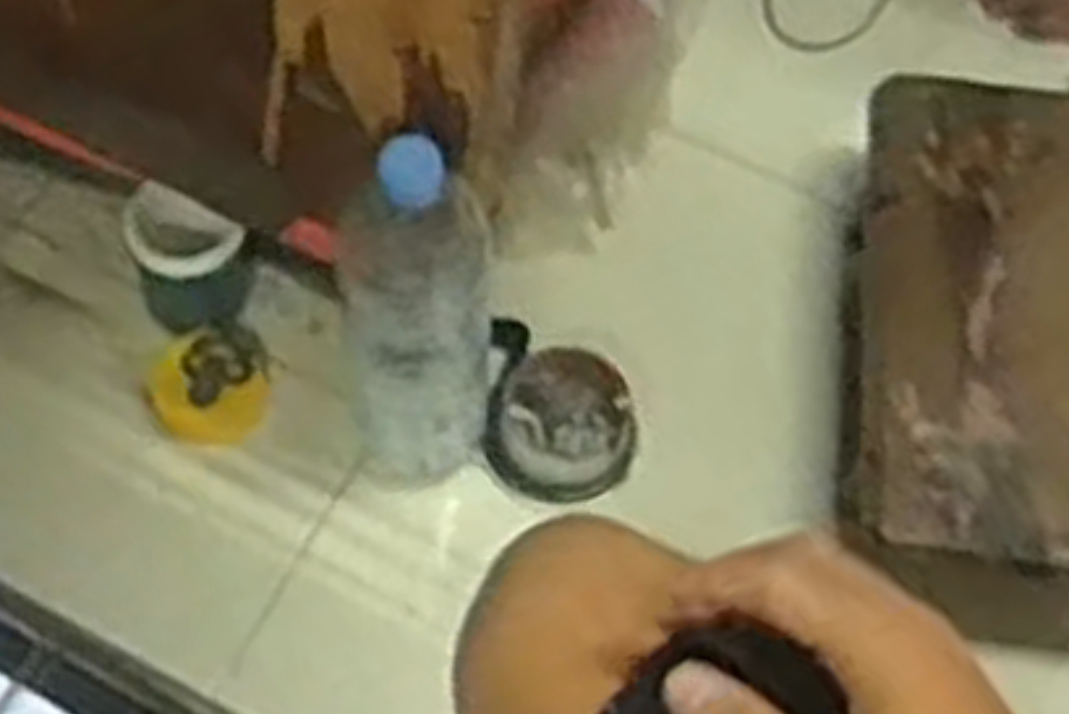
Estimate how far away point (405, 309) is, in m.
1.04
